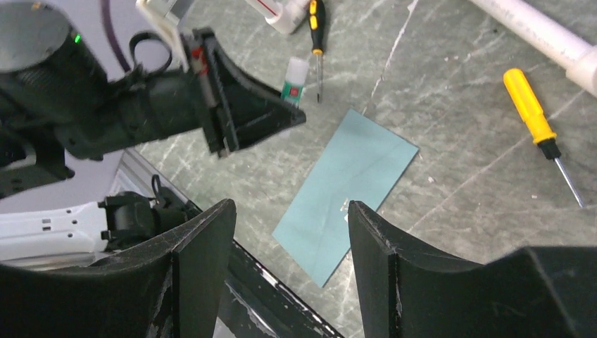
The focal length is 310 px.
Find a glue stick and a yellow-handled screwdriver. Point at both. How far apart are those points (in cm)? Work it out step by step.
Glue stick: at (297, 70), depth: about 29.3 cm
Yellow-handled screwdriver: at (523, 96), depth: about 30.2 cm
Offset across the image: about 22.6 cm
Depth offset = 30.2 - 29.3 = 0.9 cm
Total distance = sqrt(offset across the image^2 + depth offset^2) = sqrt(22.6^2 + 0.9^2) = 22.6 cm
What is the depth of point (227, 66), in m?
0.25
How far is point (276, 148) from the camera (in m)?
0.48
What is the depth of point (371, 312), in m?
0.10
